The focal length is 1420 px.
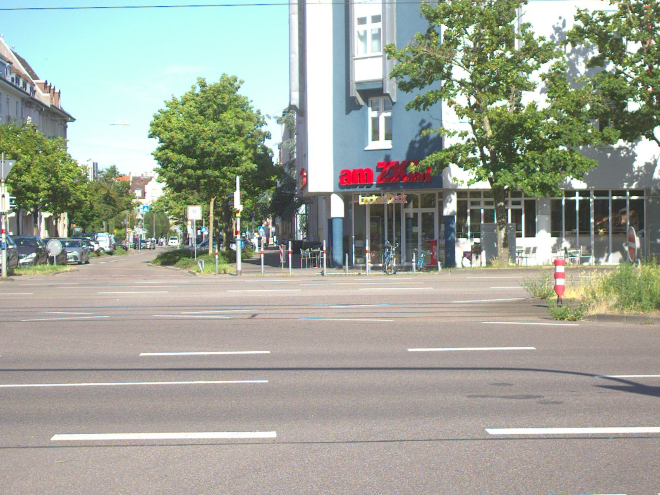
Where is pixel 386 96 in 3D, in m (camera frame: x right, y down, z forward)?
(2.17, -5.83, 55.00)

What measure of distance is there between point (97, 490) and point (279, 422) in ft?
8.83

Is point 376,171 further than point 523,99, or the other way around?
point 376,171

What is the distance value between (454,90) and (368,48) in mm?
10067

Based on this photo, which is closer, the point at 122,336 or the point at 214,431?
the point at 214,431

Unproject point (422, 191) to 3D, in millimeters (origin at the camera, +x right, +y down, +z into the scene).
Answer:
(3688, -2218, 56804)

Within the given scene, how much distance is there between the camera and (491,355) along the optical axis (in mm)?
15514

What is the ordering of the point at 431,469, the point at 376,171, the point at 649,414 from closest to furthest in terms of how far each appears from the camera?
the point at 431,469 → the point at 649,414 → the point at 376,171

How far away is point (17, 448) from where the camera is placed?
963 cm

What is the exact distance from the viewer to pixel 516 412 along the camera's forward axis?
11074 millimetres

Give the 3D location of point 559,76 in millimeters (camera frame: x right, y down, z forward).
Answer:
(7154, -5294, 44158)

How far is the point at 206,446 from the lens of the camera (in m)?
9.50

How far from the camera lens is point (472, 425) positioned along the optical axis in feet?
34.0

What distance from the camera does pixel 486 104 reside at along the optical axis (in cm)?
4551

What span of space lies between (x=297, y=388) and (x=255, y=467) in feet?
12.8

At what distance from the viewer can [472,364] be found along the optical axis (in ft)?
47.7

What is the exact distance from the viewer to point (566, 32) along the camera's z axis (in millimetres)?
54079

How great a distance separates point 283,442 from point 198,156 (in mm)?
59597

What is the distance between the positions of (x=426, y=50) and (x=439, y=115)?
7601 mm

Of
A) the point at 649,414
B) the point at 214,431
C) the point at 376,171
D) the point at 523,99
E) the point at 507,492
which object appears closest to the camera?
the point at 507,492

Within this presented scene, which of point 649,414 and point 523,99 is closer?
point 649,414

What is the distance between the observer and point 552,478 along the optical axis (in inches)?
330

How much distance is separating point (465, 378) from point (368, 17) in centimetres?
4242
